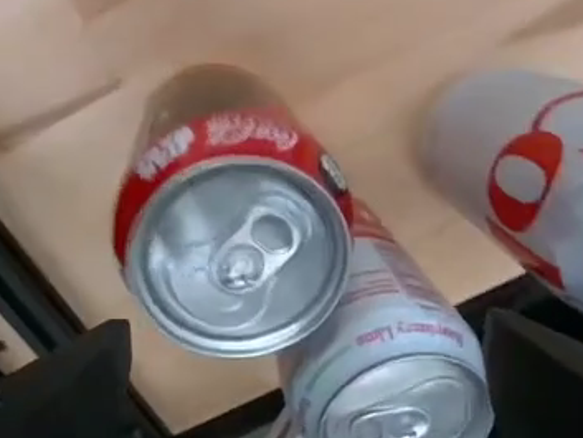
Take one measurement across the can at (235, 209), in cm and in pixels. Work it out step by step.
True size ~ 5.6 cm
Edges: (137, 296), (314, 139)
Size in the image = sqrt((314 - 137)**2 + (296 - 139)**2) = 237 px
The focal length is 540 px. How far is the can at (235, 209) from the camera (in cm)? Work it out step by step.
Distance = focal length * true size / size in the image = 540 * 5.6 / 237 = 12.8 cm
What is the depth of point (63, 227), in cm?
24.4
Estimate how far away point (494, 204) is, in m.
0.184
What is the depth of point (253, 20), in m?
0.215
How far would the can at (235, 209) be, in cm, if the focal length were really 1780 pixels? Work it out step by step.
Distance = focal length * true size / size in the image = 1780 * 5.6 / 237 = 42.1 cm
